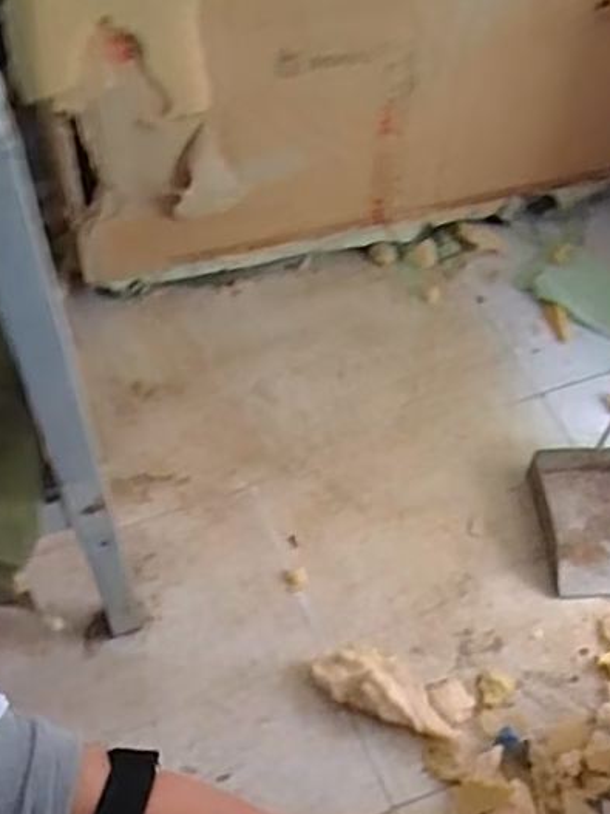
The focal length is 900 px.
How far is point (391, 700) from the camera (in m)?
1.290
